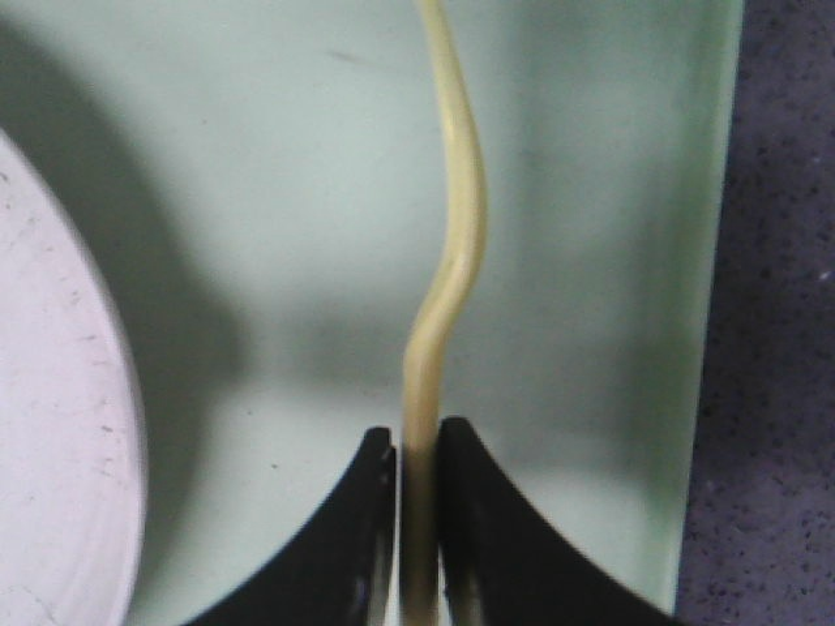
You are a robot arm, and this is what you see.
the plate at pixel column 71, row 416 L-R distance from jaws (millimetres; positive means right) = -84
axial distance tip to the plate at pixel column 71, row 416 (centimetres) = 3.5
